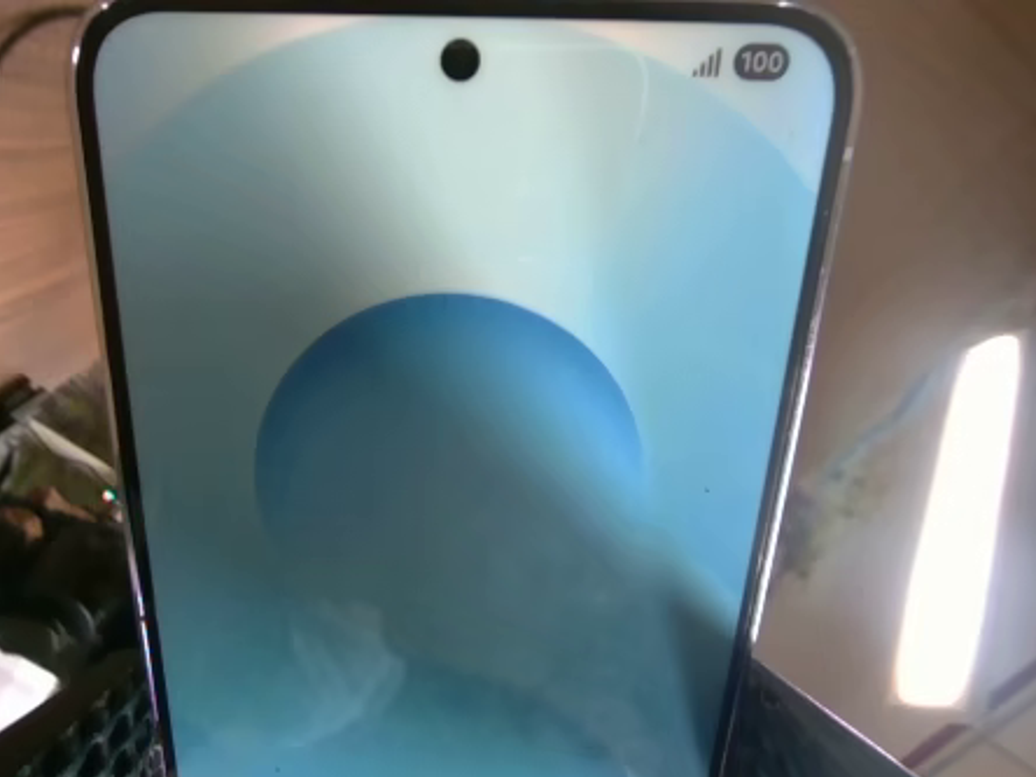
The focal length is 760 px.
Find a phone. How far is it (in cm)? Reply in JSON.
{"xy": [460, 211], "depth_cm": 6.9}
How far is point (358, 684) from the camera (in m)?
0.087
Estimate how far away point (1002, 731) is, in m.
2.374
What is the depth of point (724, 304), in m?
0.072
